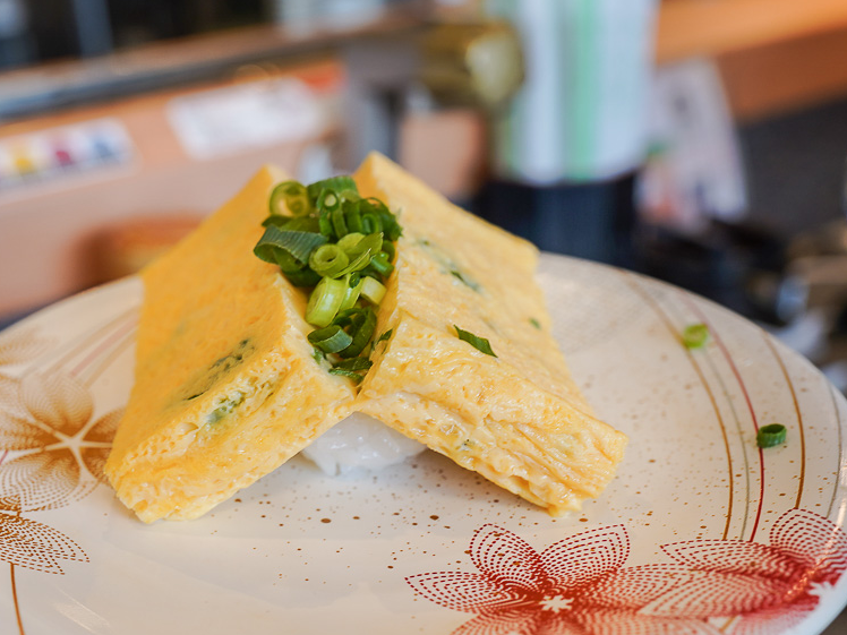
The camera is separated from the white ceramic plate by 172 mm.
